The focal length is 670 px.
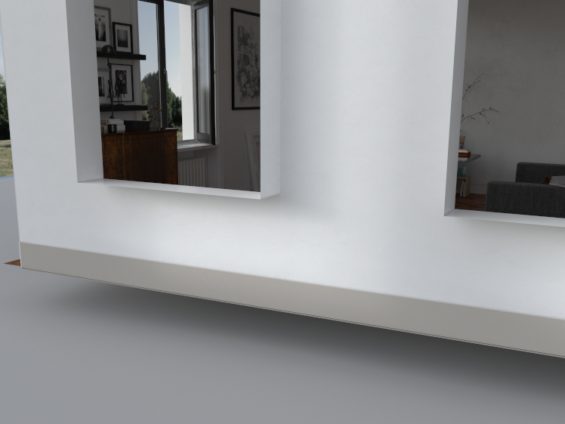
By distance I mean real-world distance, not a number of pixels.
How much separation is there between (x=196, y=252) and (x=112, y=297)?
1738 mm

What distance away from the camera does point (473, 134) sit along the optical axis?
1092 cm

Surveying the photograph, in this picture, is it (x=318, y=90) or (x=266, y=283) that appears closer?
(x=318, y=90)

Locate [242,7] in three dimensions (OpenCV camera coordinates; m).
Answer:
(-0.53, -2.77, 9.34)

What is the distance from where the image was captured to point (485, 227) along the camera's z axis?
4.27 meters

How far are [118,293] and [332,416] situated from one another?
10.8 feet

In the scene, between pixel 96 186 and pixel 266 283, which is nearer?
pixel 266 283

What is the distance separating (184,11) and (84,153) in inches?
164

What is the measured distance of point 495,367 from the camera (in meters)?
4.95

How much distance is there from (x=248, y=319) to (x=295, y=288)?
3.91 ft

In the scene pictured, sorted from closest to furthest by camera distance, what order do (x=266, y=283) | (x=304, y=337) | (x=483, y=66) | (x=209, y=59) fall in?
(x=266, y=283)
(x=304, y=337)
(x=209, y=59)
(x=483, y=66)

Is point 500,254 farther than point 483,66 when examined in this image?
No

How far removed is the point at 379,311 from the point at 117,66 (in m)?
4.08

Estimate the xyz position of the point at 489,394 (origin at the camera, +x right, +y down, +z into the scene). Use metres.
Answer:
(1.42, 1.25, 4.50)

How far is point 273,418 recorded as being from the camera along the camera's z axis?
13.7 ft

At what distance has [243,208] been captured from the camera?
16.6 feet

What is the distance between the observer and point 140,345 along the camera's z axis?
17.7 ft

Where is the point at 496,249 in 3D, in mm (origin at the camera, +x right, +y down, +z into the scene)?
(1380, 238, 4255)

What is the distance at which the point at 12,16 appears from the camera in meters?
5.78

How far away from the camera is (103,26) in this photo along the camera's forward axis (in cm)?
691

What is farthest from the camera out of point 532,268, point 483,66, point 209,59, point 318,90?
point 483,66

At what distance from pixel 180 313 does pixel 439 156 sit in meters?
2.98

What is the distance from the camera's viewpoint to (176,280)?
17.9 ft
